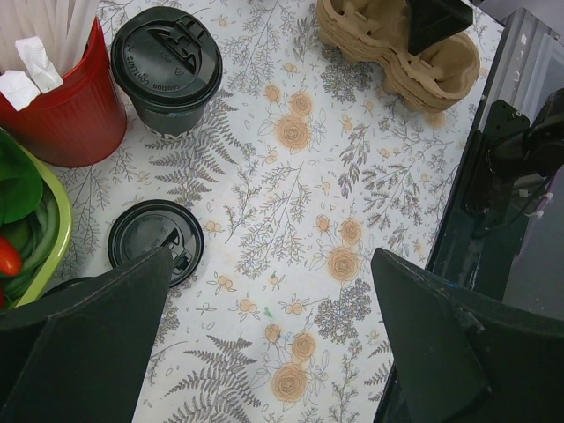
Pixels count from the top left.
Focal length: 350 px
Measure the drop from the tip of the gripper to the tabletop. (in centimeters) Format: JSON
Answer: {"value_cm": 23.8}
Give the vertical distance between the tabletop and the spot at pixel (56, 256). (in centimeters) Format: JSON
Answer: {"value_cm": 7.9}
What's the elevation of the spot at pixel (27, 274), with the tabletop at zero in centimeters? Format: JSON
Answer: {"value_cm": 5.3}
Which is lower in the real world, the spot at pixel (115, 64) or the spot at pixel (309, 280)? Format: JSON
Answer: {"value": "spot at pixel (309, 280)"}
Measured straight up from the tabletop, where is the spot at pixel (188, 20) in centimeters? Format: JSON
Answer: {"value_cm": 11.9}
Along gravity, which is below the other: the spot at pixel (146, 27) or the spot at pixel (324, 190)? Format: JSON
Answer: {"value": "spot at pixel (324, 190)"}
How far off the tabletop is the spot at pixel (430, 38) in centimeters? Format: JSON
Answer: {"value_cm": 10.3}
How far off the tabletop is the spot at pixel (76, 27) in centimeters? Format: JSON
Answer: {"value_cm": 17.3}
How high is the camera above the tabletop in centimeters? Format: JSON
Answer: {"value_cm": 38.3}
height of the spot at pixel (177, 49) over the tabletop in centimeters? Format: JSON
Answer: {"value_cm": 11.2}
